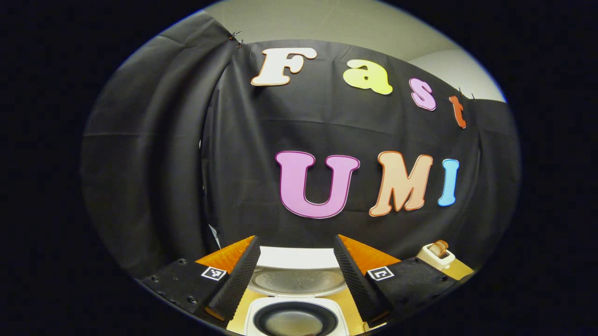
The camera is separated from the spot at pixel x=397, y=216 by 52 cm.
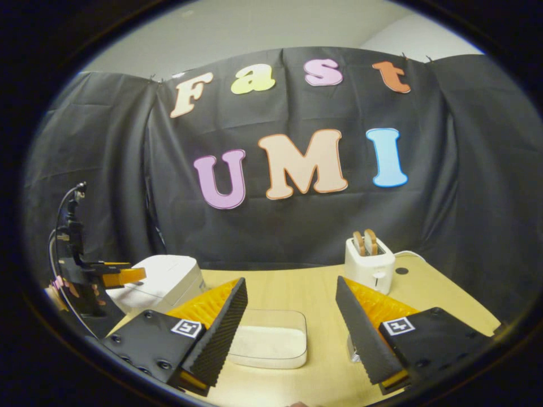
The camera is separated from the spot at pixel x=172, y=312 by 8 cm.
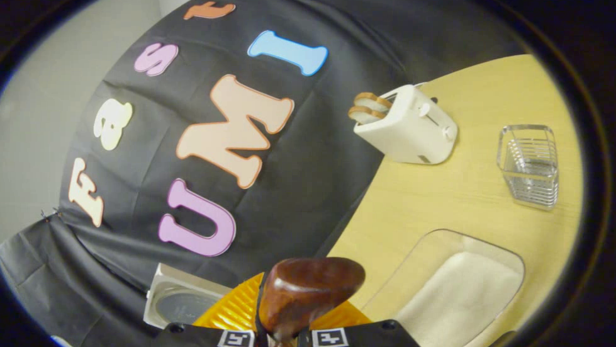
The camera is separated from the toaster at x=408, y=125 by 35 cm.
